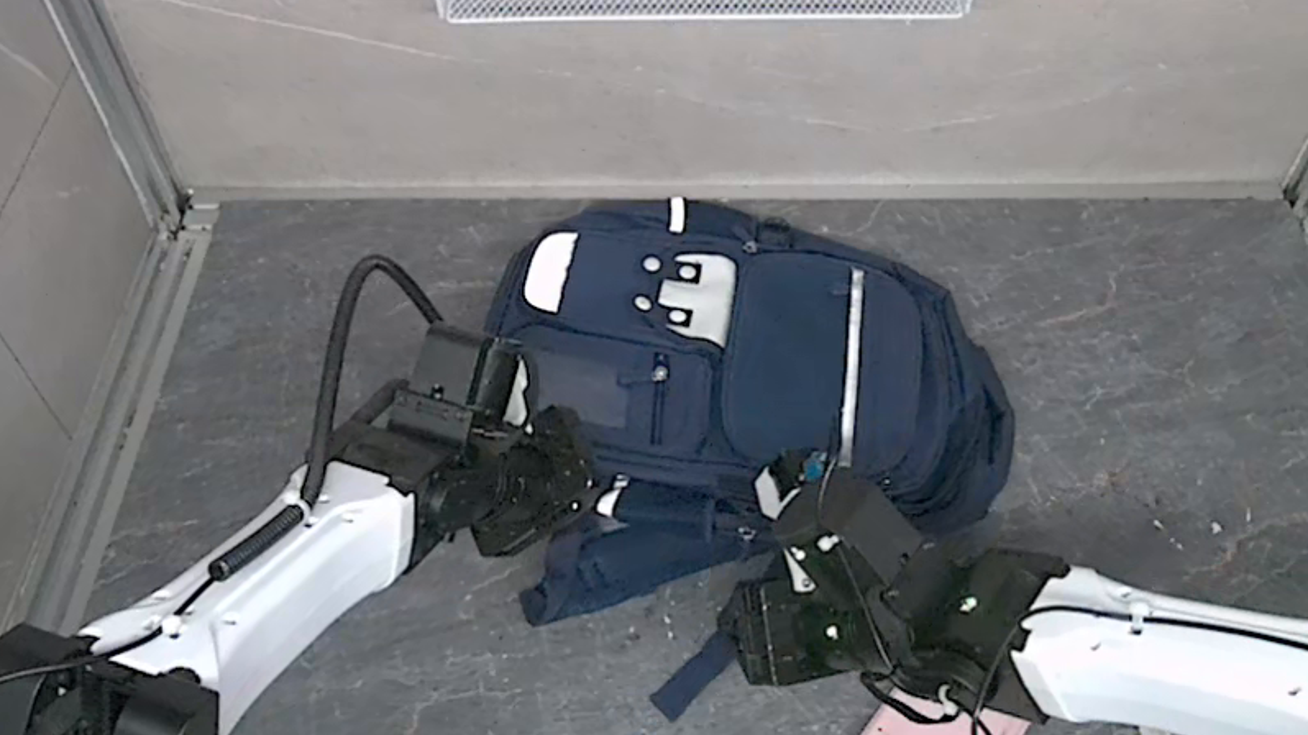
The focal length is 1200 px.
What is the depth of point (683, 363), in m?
1.007
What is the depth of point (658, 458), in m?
0.913
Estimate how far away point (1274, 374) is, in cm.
109.5
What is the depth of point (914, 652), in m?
0.649
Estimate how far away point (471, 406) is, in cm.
71.3
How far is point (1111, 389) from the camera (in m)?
1.090
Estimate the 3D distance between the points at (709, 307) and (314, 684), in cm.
44.0
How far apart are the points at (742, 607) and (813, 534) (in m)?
0.135
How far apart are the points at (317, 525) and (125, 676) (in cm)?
12.4
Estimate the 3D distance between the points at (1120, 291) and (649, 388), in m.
0.490
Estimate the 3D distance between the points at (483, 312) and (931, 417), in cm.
39.4
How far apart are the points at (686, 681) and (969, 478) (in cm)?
26.9
